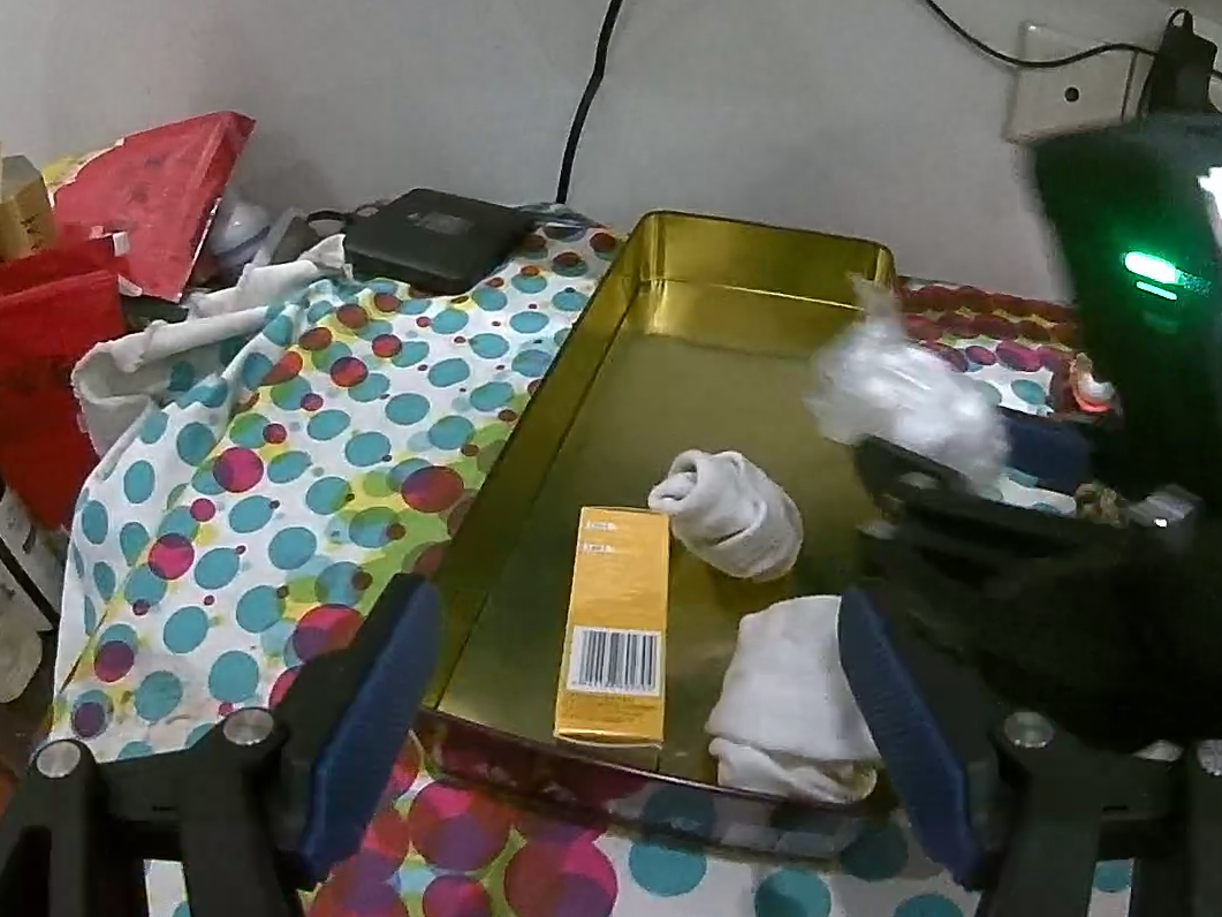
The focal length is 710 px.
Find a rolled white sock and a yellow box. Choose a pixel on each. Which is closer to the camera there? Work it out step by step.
Rolled white sock: pixel (729, 510), depth ≈ 24.4 cm
Yellow box: pixel (614, 621), depth ≈ 20.1 cm
Compare the depths: 20.1 < 24.4
Closer to the camera: yellow box
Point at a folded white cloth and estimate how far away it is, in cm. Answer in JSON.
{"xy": [790, 690], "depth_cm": 18.3}
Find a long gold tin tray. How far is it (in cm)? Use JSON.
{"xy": [743, 254], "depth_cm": 43.5}
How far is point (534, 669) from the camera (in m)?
0.246
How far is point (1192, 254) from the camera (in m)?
0.073
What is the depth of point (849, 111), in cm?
43.6
